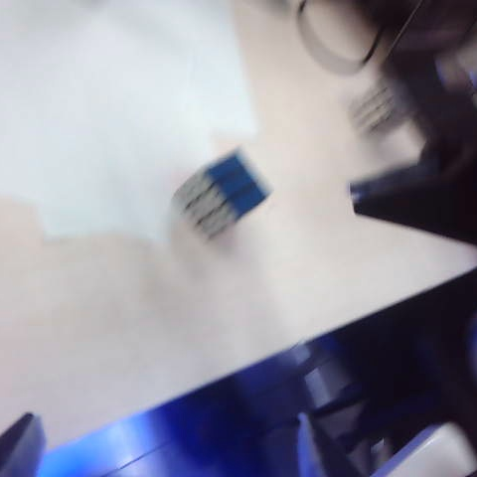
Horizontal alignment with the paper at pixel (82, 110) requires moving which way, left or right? Left.
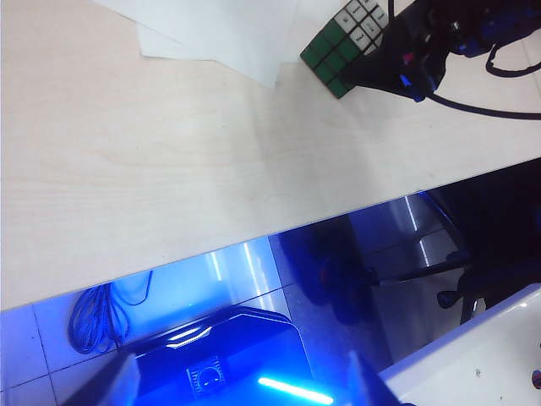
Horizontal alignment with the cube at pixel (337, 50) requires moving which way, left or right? Right.
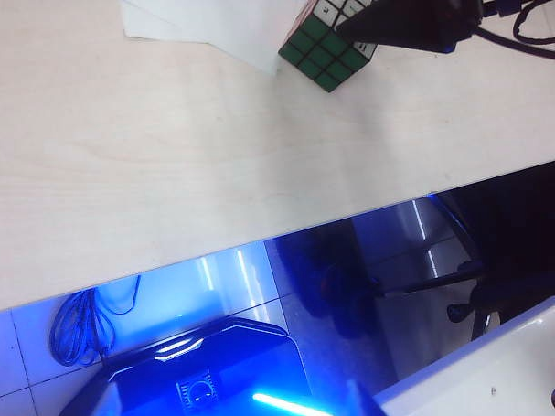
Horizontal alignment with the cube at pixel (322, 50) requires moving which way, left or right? Right.
